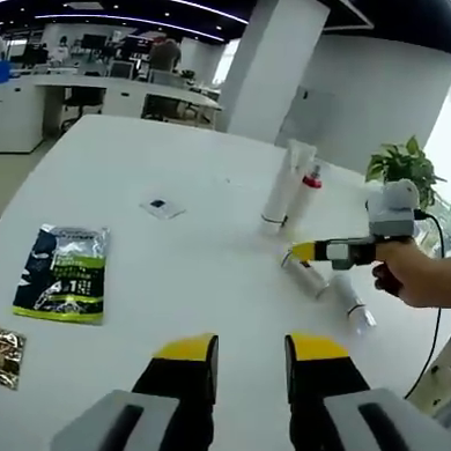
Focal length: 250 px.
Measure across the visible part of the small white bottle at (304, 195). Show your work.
Actual size: about 14.1 cm
Edge pixels: (287, 231), (320, 166)
Apparent size = sqrt((320 - 287)^2 + (231 - 166)^2) = 73 px
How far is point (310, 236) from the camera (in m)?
0.532
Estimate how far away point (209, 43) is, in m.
4.853
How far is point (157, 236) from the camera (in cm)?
35.9
